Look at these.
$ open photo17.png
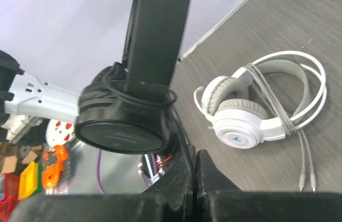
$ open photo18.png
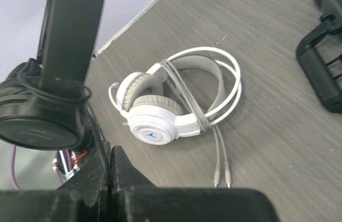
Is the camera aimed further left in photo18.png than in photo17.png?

no

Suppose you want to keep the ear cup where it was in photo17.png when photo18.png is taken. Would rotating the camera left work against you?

no

